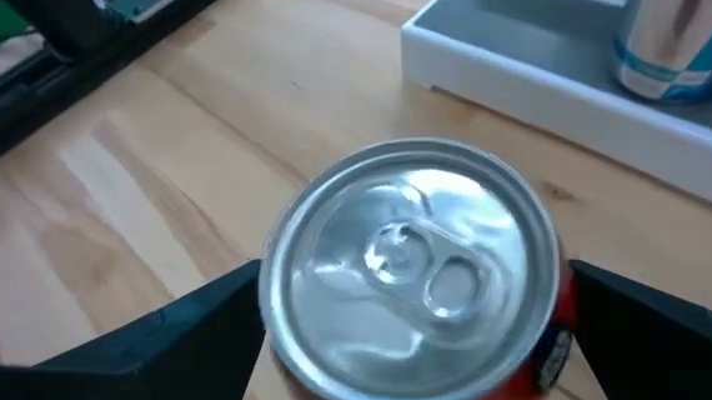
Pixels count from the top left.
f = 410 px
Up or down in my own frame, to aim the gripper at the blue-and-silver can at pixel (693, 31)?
up

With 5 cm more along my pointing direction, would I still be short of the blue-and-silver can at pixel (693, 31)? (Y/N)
Y

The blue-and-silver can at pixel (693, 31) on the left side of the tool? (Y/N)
N

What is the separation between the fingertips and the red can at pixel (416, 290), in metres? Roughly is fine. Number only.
0.04

